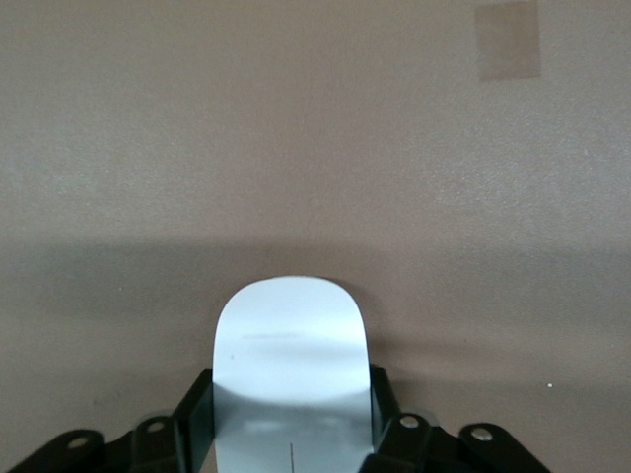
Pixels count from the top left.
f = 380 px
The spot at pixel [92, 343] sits 16.2cm from the camera.
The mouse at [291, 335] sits 14.3cm from the camera.
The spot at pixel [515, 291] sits 15.1cm from the camera.
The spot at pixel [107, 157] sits 15.9cm from the camera.
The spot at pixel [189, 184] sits 15.7cm from the camera.
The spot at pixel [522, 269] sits 15.0cm from the camera.
